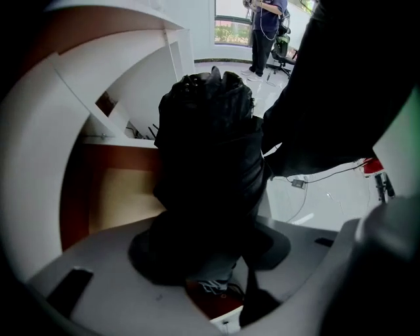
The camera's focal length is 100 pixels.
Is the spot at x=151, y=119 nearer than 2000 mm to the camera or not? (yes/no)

yes

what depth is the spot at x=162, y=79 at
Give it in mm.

Estimated at 402 mm.

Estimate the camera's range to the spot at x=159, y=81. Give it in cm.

I'd estimate 41.3 cm.

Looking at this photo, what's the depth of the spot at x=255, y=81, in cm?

It's about 151.5 cm away.

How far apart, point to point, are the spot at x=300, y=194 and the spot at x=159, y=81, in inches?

My estimate is 51.2 in.

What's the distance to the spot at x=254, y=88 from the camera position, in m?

About 1.523 m.

